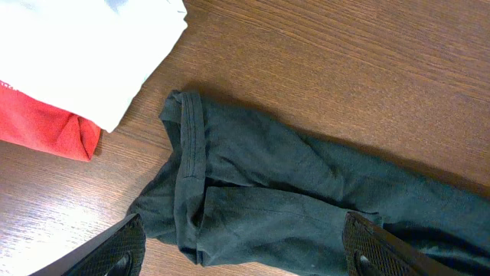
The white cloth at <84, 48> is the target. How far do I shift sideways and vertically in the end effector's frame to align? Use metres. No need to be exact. 0.14 metres left, then 0.05 metres up
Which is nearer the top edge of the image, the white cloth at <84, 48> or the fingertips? the white cloth at <84, 48>
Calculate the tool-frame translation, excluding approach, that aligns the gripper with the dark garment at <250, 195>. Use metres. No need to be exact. 0.01 metres right, then 0.10 metres down
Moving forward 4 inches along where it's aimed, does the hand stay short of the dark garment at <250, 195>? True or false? true
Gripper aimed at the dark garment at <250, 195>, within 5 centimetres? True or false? false
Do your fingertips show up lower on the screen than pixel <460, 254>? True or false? false
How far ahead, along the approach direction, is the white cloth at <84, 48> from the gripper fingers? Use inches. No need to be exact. 6 inches
